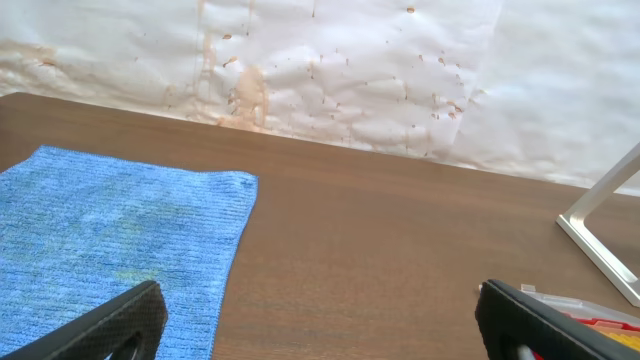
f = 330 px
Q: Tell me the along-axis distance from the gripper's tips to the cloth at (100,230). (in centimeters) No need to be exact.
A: 18 centimeters
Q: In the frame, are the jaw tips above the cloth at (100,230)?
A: no
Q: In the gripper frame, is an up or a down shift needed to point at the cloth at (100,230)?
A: down
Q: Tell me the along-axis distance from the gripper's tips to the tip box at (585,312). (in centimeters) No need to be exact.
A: 19 centimeters
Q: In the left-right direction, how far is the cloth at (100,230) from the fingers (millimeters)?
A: 228 millimeters left
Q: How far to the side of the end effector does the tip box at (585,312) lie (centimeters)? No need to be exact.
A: 28 centimeters right
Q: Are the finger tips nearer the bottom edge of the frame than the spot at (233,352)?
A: no
